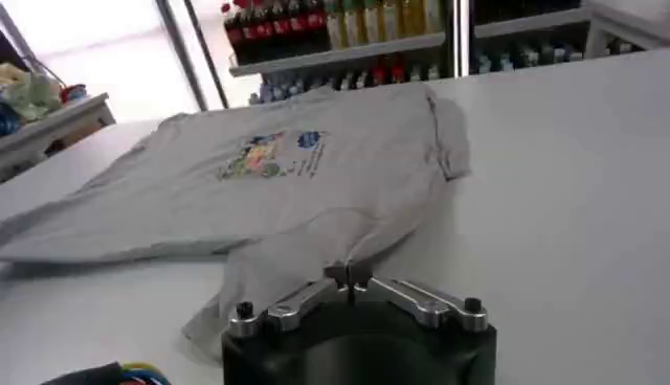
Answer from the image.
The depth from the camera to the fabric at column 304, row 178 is 428 mm.
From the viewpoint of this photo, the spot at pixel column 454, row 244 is 288 mm away.
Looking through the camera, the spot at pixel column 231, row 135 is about 607 mm away.
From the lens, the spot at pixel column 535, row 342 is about 207 mm away.
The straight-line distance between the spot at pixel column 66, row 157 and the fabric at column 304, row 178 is 597 mm.
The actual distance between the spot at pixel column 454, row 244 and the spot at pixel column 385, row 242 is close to 58 mm.
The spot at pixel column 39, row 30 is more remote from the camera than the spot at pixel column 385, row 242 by 2041 mm.
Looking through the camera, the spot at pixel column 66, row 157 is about 712 mm away.
